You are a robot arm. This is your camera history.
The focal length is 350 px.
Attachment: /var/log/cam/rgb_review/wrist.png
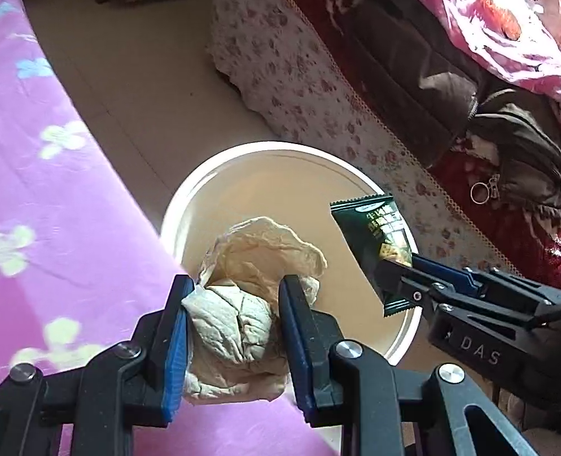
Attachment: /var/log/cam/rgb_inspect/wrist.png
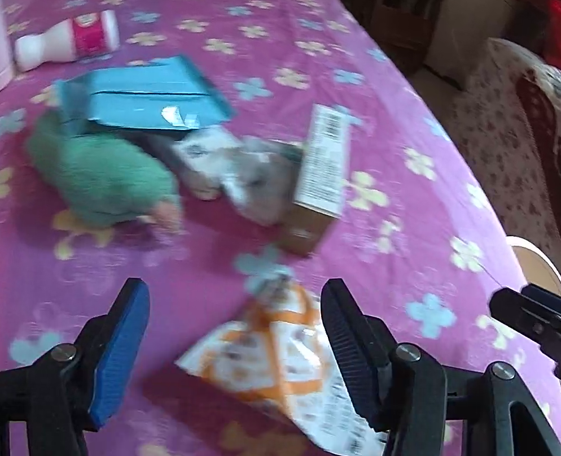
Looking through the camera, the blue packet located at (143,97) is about 213 millimetres away.
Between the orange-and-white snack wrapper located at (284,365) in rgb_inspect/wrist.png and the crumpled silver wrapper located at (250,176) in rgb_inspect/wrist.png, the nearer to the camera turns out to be the orange-and-white snack wrapper.
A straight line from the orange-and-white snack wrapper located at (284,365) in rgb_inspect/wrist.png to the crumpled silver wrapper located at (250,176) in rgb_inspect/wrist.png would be 126 millimetres long.
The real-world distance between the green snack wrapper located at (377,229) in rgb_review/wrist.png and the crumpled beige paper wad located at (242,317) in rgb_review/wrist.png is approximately 148 millimetres.
